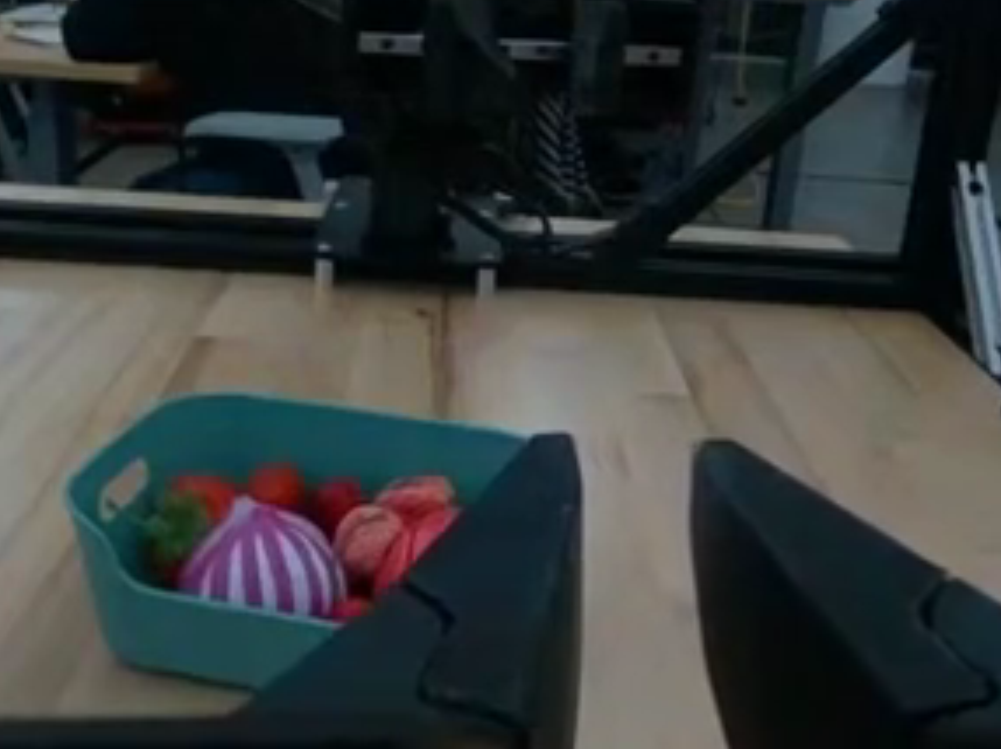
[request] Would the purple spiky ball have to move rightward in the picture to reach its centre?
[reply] yes
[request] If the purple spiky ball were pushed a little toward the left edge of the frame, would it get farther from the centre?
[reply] yes
